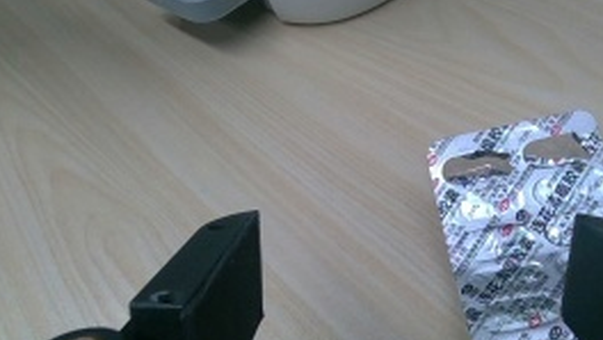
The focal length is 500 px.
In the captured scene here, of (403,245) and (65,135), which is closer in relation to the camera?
(403,245)

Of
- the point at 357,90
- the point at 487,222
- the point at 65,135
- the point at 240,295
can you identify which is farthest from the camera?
the point at 65,135

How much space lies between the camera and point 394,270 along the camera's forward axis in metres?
0.163

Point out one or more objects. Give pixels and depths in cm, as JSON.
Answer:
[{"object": "silver blister pack", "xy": [531, 245], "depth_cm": 14.6}]

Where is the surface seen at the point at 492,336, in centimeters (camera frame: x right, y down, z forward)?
(5.3, 4.6, 12.9)

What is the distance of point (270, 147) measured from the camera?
0.699 feet

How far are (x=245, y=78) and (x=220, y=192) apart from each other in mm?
66

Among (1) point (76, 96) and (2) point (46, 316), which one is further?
(1) point (76, 96)

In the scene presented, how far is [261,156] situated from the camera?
8.33 inches

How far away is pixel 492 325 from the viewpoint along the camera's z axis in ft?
0.432

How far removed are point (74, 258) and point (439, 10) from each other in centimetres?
19.5

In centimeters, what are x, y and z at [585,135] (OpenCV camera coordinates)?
(9.4, -1.2, 15.5)

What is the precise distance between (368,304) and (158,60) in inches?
6.97

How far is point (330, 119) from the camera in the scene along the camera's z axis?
21.4 cm

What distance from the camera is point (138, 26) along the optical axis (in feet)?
0.969

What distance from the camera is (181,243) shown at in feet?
0.639

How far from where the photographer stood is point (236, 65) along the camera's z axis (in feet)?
0.831

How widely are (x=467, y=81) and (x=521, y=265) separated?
0.093 meters
